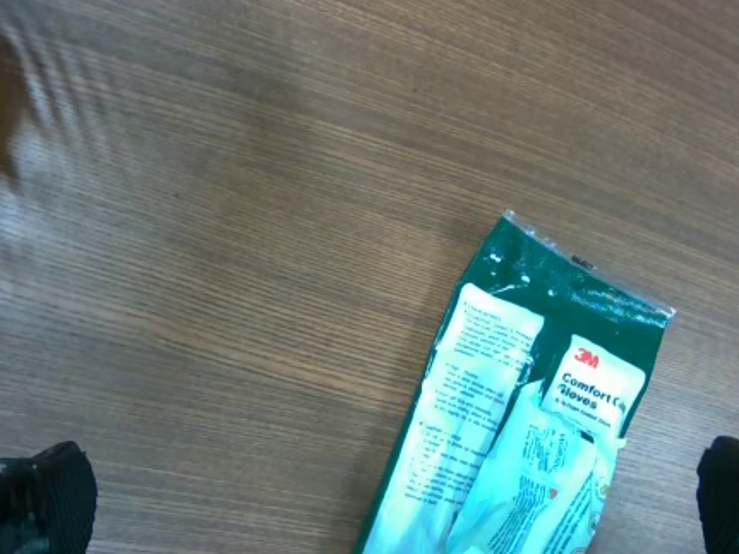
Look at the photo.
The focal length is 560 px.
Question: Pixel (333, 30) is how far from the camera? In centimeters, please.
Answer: Around 30.6 centimeters

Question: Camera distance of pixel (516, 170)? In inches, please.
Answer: Around 12.7 inches

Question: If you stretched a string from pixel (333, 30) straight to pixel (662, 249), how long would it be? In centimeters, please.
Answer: Around 24.1 centimeters

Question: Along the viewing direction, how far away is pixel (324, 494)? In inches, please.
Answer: Around 11.4 inches

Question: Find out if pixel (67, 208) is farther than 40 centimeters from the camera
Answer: No

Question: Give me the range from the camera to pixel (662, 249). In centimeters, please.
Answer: Around 34.2 centimeters

